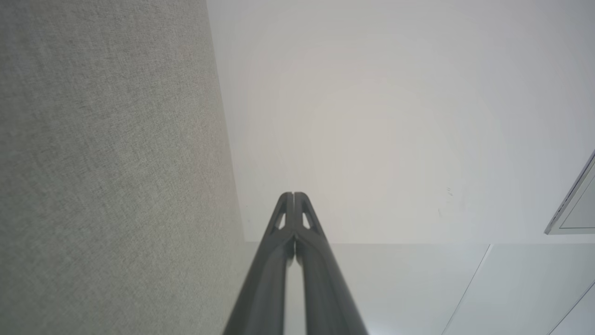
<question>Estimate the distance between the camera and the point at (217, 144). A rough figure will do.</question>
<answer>Maybe 347 millimetres.</answer>
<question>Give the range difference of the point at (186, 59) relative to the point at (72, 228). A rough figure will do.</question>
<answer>The point at (186, 59) sits 136 millimetres further back.</answer>
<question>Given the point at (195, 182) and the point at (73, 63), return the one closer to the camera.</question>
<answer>The point at (73, 63) is in front.</answer>
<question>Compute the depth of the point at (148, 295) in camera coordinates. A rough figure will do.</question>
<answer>That's 190 millimetres.</answer>
